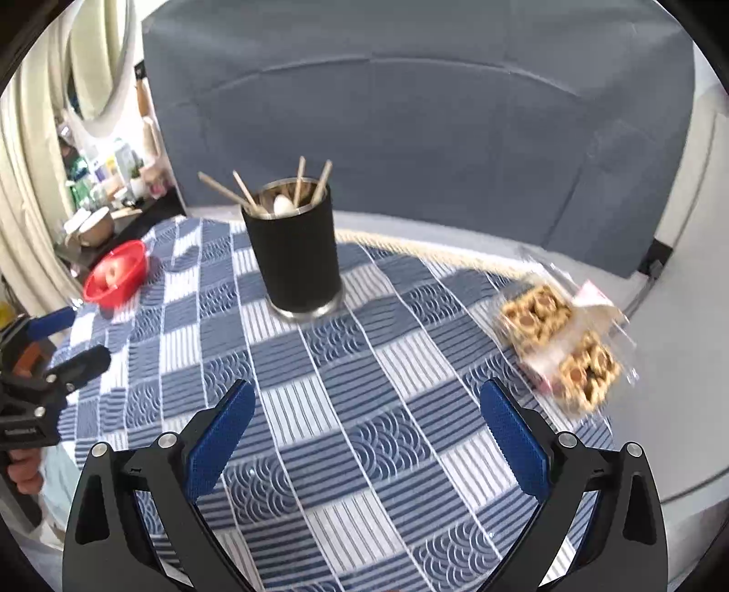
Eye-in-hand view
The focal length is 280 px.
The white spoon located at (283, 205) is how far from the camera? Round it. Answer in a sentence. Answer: The camera is separated from the white spoon located at (283, 205) by 29 cm.
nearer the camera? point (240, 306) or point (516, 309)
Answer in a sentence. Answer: Between point (240, 306) and point (516, 309), the lens is nearest to point (516, 309).
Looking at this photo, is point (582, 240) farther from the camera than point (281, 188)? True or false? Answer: true
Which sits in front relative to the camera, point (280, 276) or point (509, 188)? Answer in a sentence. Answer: Of point (280, 276) and point (509, 188), the camera is closer to point (280, 276).
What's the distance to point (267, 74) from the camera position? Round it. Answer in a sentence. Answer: Looking through the camera, point (267, 74) is about 36 cm away.
